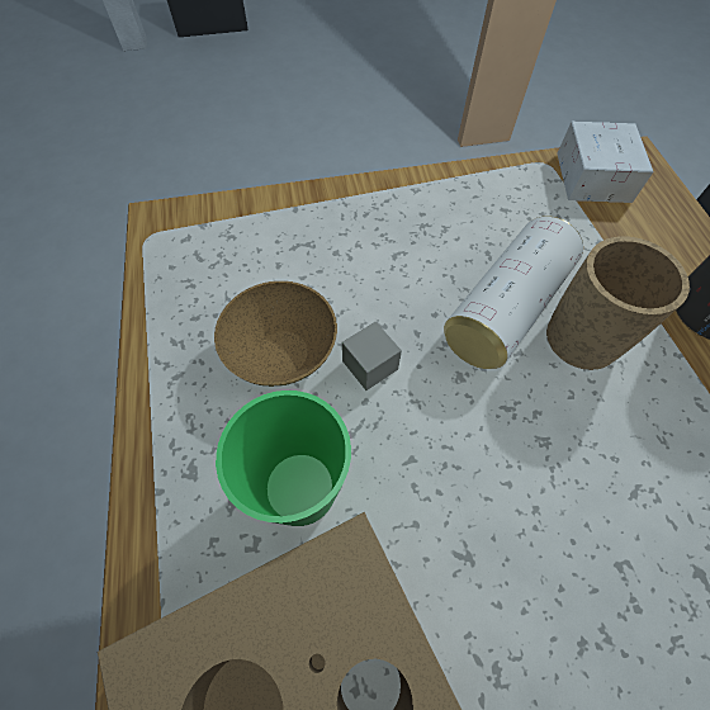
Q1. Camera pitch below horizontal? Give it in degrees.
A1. roughly 61°

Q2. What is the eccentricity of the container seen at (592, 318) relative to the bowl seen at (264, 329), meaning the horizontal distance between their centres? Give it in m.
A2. roughly 0.24m

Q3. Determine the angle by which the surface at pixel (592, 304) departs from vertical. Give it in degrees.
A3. roughly 0°

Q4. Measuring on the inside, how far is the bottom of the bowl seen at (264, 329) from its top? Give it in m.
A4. roughly 0.03m

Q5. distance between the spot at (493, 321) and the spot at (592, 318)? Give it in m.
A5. roughly 0.07m

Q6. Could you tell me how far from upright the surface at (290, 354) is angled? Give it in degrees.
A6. roughly 90°

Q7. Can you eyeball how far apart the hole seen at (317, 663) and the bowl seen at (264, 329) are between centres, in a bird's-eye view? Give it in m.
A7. roughly 0.20m

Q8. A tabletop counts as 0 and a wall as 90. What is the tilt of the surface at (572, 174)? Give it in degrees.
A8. roughly 90°

